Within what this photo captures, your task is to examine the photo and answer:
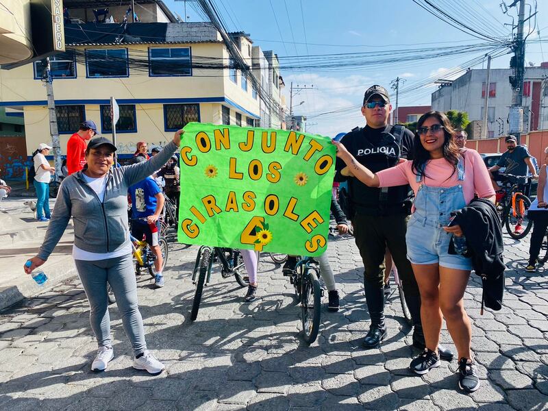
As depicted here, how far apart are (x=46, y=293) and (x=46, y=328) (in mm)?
1293

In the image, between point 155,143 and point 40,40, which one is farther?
point 155,143

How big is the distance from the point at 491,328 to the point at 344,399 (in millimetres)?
2032

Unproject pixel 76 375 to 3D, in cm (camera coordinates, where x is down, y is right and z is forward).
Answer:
(143, -167, 313)

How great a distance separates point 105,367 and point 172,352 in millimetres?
580

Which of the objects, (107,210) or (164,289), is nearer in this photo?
(107,210)

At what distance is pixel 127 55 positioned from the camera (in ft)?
71.9

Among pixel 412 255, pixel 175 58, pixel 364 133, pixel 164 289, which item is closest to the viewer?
pixel 412 255

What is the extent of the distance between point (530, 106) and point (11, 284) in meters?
53.7

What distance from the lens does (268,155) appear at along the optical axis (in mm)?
3721

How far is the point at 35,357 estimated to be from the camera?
11.3 ft

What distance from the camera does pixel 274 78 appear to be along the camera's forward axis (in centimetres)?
4675

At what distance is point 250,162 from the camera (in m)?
3.74

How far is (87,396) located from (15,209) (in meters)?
11.9

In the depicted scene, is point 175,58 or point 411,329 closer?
point 411,329

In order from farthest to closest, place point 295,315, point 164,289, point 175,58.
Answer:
point 175,58 → point 164,289 → point 295,315

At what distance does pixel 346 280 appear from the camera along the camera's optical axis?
5559 mm

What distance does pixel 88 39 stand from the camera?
2177cm

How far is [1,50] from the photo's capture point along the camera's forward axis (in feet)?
19.3

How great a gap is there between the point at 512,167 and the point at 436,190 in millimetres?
7689

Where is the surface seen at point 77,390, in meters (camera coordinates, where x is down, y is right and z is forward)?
(1.45, -1.54, 2.91)

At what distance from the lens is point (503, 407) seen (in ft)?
8.59

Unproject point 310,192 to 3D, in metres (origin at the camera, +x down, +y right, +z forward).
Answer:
(-0.13, 0.36, 3.67)
